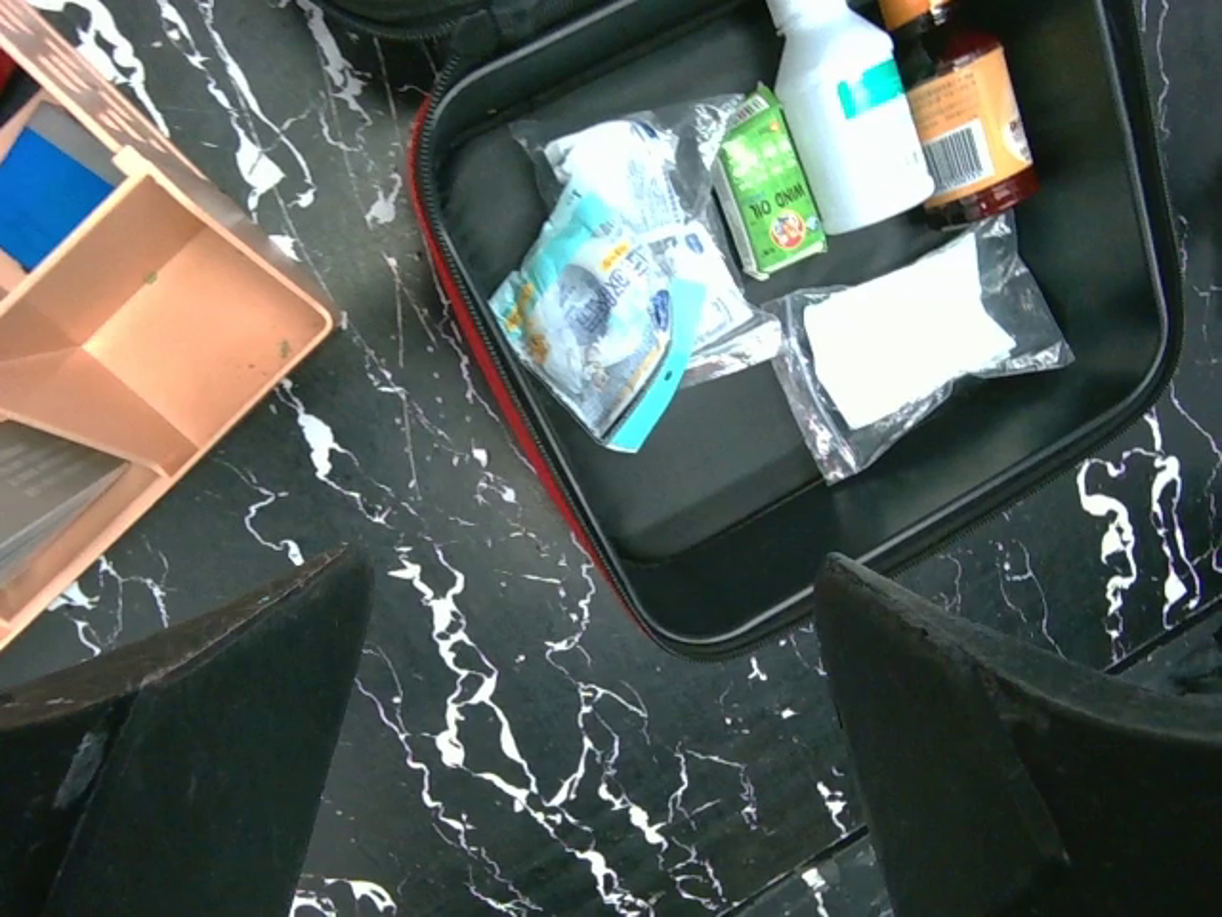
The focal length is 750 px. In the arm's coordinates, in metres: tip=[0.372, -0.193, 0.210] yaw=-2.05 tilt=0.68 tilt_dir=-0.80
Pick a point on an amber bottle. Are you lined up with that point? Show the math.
Amber bottle: at (951, 62)
Where the gripper would land if lowered vertically: (488, 408)
Error right in the picture ≈ 0.179 m
Error up in the picture ≈ 0.138 m
Picture right, in the arm's axes = (cos(yaw), sin(yaw)) = (cos(-2.05), sin(-2.05)) = (-0.461, -0.887)
Picture up, in the arm's axes = (-sin(yaw), cos(yaw)) = (0.887, -0.461)
Move = error right × picture right + error up × picture up = 0.179 × (-0.461, -0.887) + 0.138 × (0.887, -0.461) = (0.040, -0.222) m
Goal = tip + move = (0.372, -0.193) + (0.040, -0.222) = (0.412, -0.415) m
Distance to move = √(0.040² + (-0.222)²) = 0.226 m
Lined up (within 0.02 m)? 0.226 ≥ 0.02, so no
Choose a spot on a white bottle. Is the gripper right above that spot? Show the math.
White bottle: at (842, 96)
Where the gripper would land if lowered vertically: (488, 408)
Error right in the picture ≈ 0.132 m
Error up in the picture ≈ 0.123 m
Picture right, in the arm's axes = (cos(yaw), sin(yaw)) = (cos(-2.05), sin(-2.05)) = (-0.461, -0.887)
Picture up, in the arm's axes = (-sin(yaw), cos(yaw)) = (0.887, -0.461)
Move = error right × picture right + error up × picture up = 0.132 × (-0.461, -0.887) + 0.123 × (0.887, -0.461) = (0.048, -0.174) m
Goal = tip + move = (0.372, -0.193) + (0.048, -0.174) = (0.420, -0.367) m
Distance to move = √(0.048² + (-0.174)²) = 0.180 m
Lined up (within 0.02 m)? 0.180 ≥ 0.02, so no
